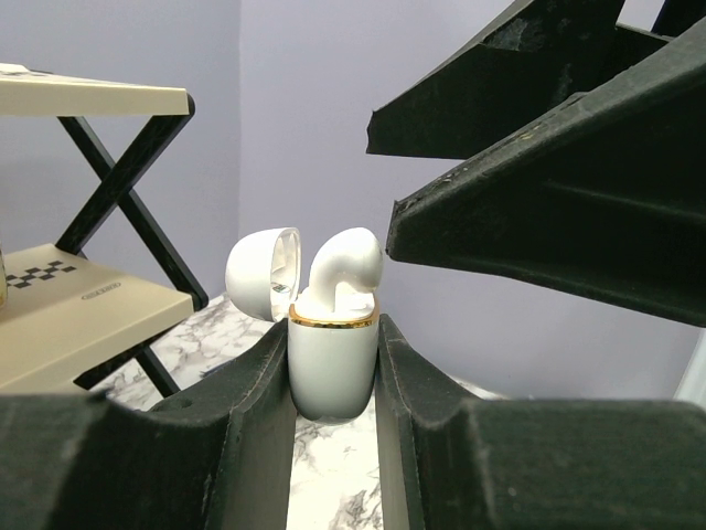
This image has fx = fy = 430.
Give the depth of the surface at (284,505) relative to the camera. 110mm
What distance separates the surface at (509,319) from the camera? 734mm
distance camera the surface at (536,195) 93mm
